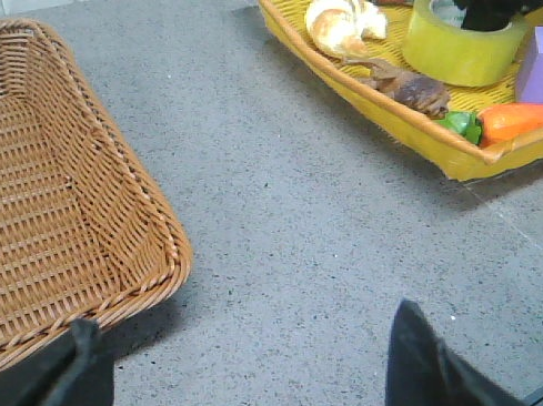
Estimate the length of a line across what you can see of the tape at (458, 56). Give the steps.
True size ≈ 10.4 cm
Edge pixels: (408, 34), (515, 55)
Size in pixels = √((515 − 408)² + (55 − 34)²) = 109 px
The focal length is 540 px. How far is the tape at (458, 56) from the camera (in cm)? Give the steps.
Depth = focal length × true size ÷ size in pixels = 540 × 10.4 ÷ 109 = 51.5 cm
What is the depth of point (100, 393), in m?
0.101
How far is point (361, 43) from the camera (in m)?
0.560
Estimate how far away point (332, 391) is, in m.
0.337
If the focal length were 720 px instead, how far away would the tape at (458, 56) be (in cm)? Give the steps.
Depth = focal length × true size ÷ size in pixels = 720 × 10.4 ÷ 109 = 68.7 cm
